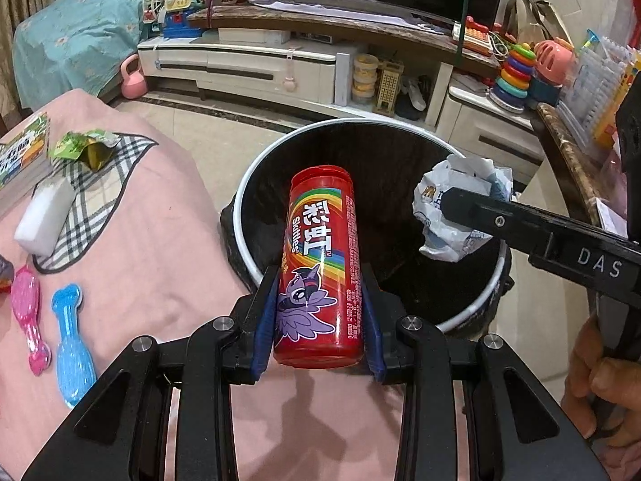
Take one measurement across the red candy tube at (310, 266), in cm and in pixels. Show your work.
Actual size ≈ 3.0 cm
Opposite edges: (281, 266), (358, 266)
Size in pixels = 358 − 281 = 77 px
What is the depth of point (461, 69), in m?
0.786
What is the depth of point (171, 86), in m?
1.317
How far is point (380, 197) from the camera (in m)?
0.302
